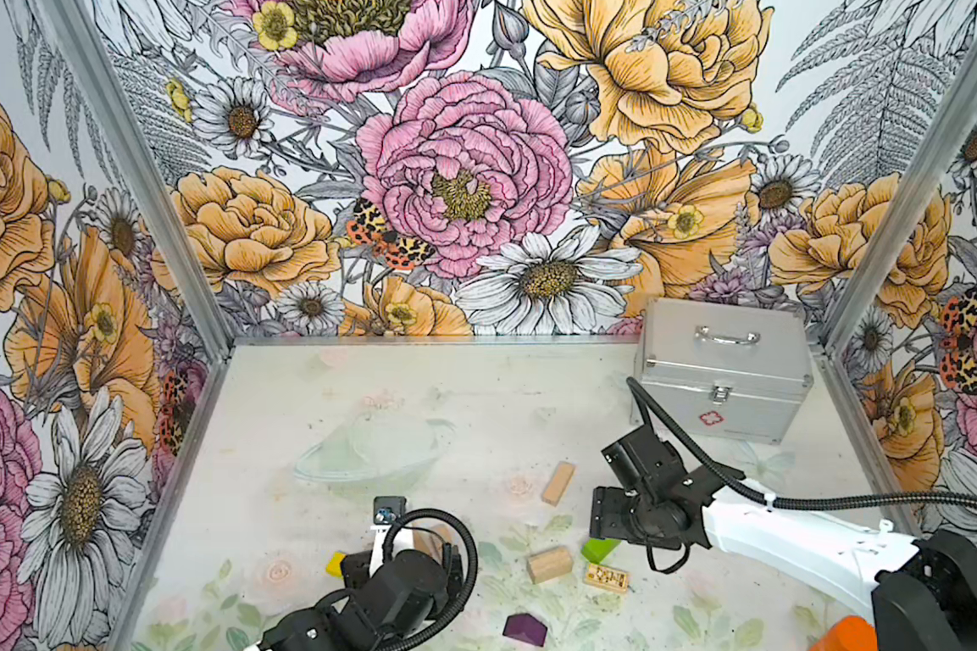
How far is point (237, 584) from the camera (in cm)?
92.3
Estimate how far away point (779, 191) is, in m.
1.04
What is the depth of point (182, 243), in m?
1.08
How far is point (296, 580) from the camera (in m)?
0.93
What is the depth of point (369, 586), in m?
0.59
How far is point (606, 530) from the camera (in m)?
0.81
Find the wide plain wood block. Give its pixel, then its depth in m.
(546, 562), 0.920 m
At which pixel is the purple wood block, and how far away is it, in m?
(527, 628), 0.877 m
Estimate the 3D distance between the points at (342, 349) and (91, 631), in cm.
60.7
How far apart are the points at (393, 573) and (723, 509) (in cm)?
31.3
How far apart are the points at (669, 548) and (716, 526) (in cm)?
20.8
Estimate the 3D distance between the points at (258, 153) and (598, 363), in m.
0.68
